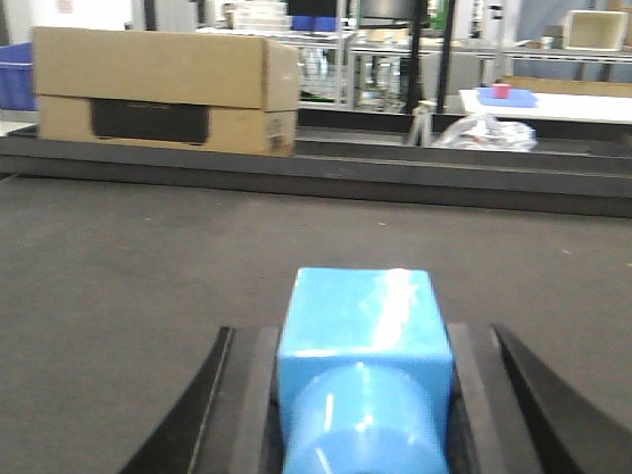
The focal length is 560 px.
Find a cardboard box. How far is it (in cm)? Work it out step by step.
Pixel: (157, 90)
Edge pixels: (160, 147), (167, 31)
Size in the image = √((167 - 160)² + (147 - 31)²) = 116 px
Real size ≈ 21.7 cm
Depth = focal length × real size / size in the image = 560 × 21.7 / 116 = 104.8 cm
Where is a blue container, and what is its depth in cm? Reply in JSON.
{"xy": [14, 74], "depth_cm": 168.7}
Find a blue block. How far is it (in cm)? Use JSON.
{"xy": [363, 302], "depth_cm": 11.2}
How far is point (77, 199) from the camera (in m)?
1.030
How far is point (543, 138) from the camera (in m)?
1.916
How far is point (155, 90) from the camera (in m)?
1.068
